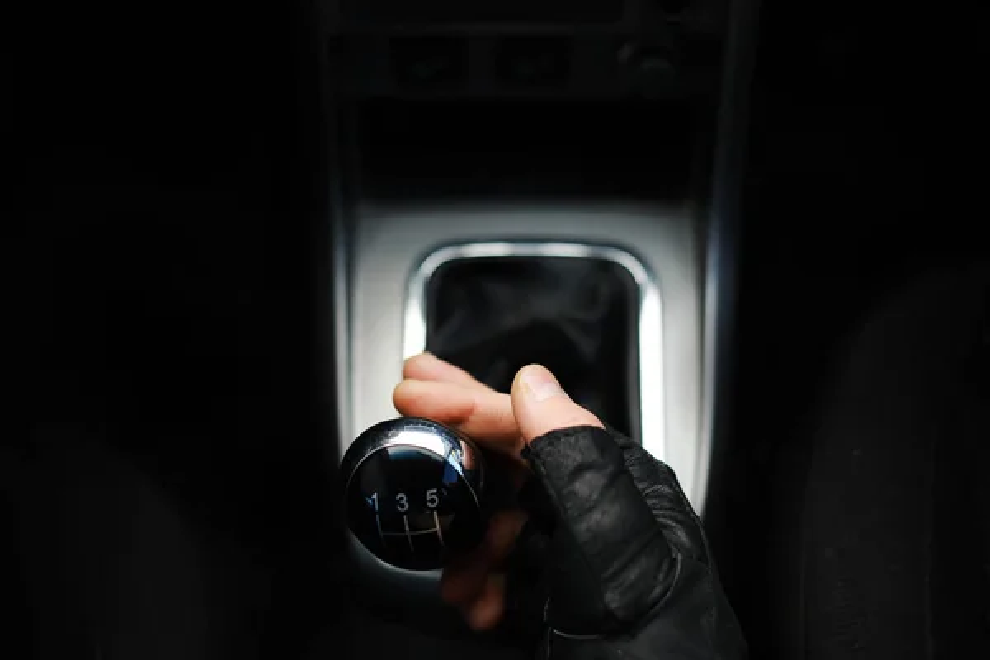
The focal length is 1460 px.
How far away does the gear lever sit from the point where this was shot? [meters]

Roughly 0.482 m

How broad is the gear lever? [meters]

Roughly 0.046 m

